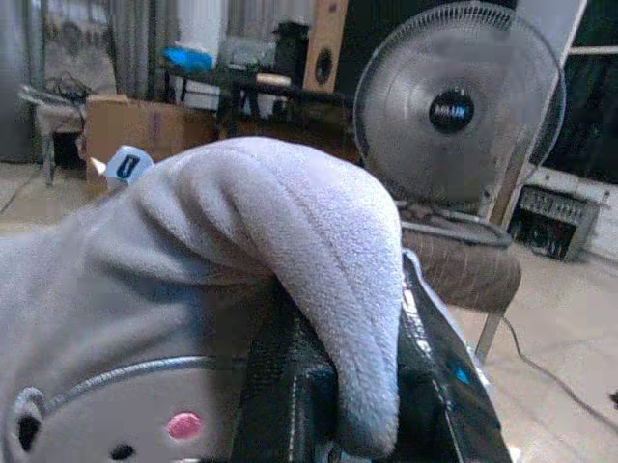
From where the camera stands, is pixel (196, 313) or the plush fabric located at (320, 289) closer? The plush fabric located at (320, 289).
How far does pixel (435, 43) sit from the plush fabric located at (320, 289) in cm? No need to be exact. Roughly 100 cm.
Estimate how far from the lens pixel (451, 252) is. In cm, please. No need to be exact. Roughly 88 cm.
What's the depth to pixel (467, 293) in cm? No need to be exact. Roughly 89 cm.
